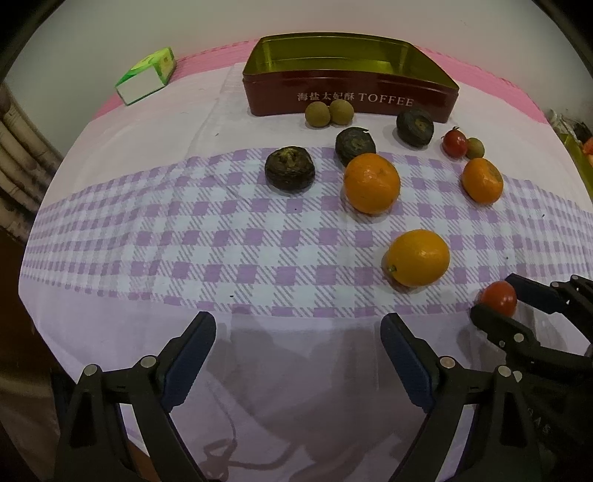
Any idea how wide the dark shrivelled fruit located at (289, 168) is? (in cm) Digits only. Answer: 4
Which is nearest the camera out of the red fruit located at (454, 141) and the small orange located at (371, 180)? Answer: small orange
